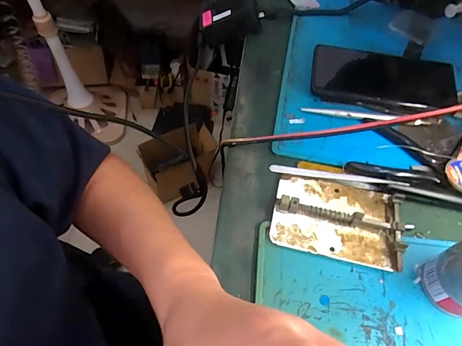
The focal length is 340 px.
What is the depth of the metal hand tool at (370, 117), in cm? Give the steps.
Edges: (300, 110), (439, 123)
Physical size across the line of sight ≈ 15.9 cm
Size in the image = √((439 − 300)² + (123 − 110)²) = 140 px
Depth = focal length × physical size ÷ size in the image = 340 × 15.9 ÷ 140 = 38.6 cm
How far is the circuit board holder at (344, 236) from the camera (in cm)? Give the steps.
Edges: (276, 193), (414, 226)
Physical size across the line of sight ≈ 13.1 cm
Size in the image = √((414 − 276)² + (226 − 193)²) = 142 px
Depth = focal length × physical size ÷ size in the image = 340 × 13.1 ÷ 142 = 31.4 cm
